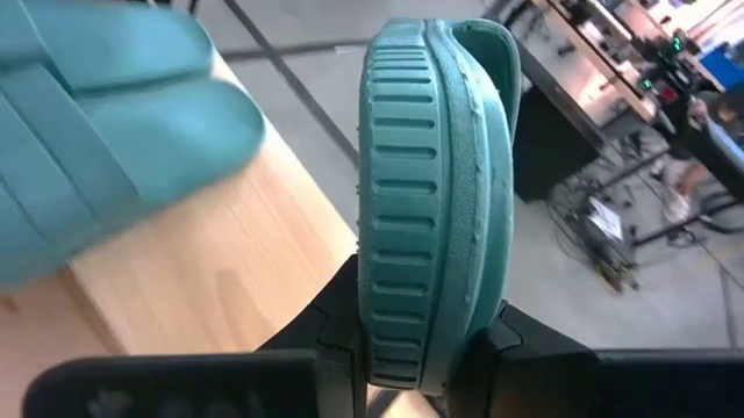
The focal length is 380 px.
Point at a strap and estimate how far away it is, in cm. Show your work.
Pixel: (52, 116)
Edges: (46, 152), (89, 122)
Size in the image = √((89 − 46)² + (152 − 122)²) = 52 px
Actual size ≈ 2.7 cm
Depth = focal length × actual size / size in the image = 380 × 2.7 / 52 = 19.7 cm
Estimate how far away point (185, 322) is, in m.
0.242
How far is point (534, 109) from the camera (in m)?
2.324
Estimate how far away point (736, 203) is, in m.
2.331
